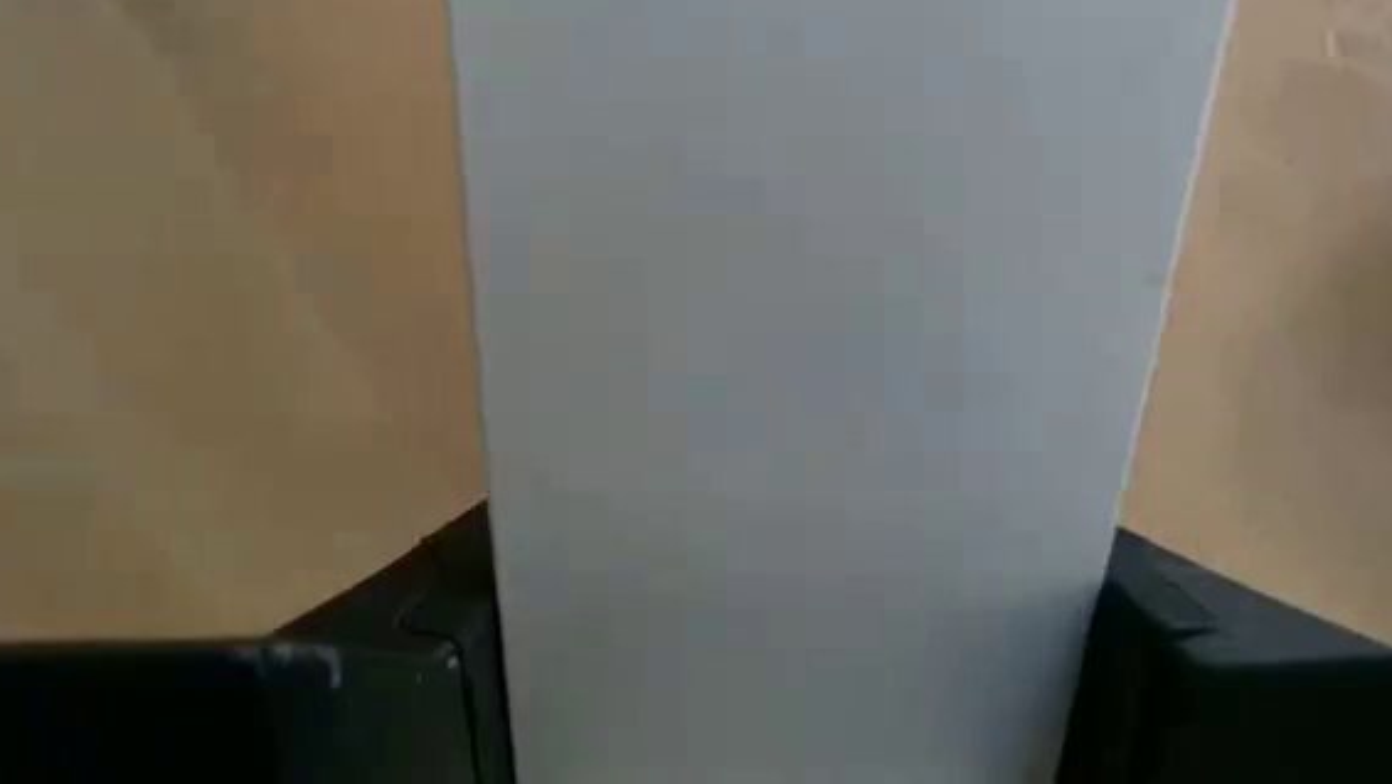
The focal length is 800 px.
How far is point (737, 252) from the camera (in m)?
0.05
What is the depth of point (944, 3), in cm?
4.9
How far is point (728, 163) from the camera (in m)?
0.05
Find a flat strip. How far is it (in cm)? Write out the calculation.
Pixel: (811, 393)
Edges: (481, 342), (1156, 342)
Size in the image = 1156 - 481 = 675 px
Real size ~ 4.8 cm
Depth = focal length * real size / size in the image = 800 * 4.8 / 675 = 5.7 cm
